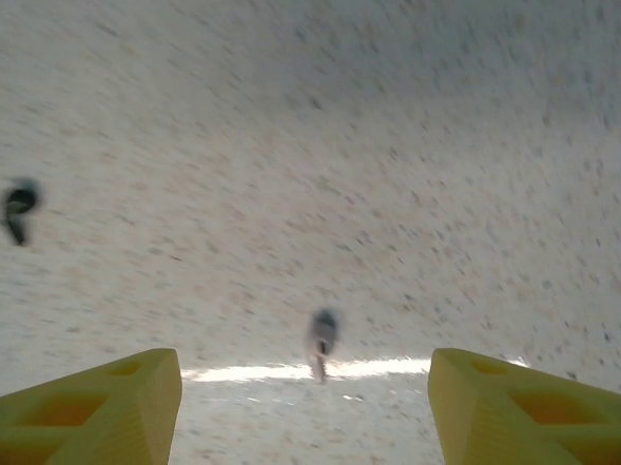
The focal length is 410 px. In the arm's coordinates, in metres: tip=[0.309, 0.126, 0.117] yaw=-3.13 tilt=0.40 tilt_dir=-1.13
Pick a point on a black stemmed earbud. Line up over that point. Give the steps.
Black stemmed earbud: at (17, 207)
Where the gripper would land: (341, 268)
Error right in the image ≈ -0.171 m
Error up in the image ≈ 0.030 m
Image right, in the arm's axes = (cos(yaw), sin(yaw)) = (cos(-3.13), sin(-3.13)) = (-1.000, -0.012)
Image up, in the arm's axes = (-sin(yaw), cos(yaw)) = (0.012, -1.000)
Move = error right * image right + error up * image up = -0.171 * (-1.000, -0.012) + 0.030 * (0.012, -1.000) = (0.171, -0.028) m
New position = tip + move = (0.309, 0.126) + (0.171, -0.028) = (0.480, 0.098) m
Distance to move = sqrt(0.171^2 + (-0.028)^2) = 0.173 m
Lined up before moving (within 0.02 m)? 0.173 >= 0.02, so no
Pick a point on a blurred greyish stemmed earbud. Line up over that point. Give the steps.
Blurred greyish stemmed earbud: at (319, 342)
Where the gripper would land: (341, 268)
Error right in the image ≈ -0.011 m
Error up in the image ≈ -0.038 m
Image right, in the arm's axes = (cos(yaw), sin(yaw)) = (cos(-3.13), sin(-3.13)) = (-1.000, -0.012)
Image up, in the arm's axes = (-sin(yaw), cos(yaw)) = (0.012, -1.000)
Move = error right * image right + error up * image up = -0.011 * (-1.000, -0.012) + (-0.038) * (0.012, -1.000) = (0.011, 0.038) m
New position = tip + move = (0.309, 0.126) + (0.011, 0.038) = (0.320, 0.164) m
Distance to move = sqrt(0.011^2 + 0.038^2) = 0.040 m
Lined up before moving (within 0.02 m)? 0.040 >= 0.02, so no
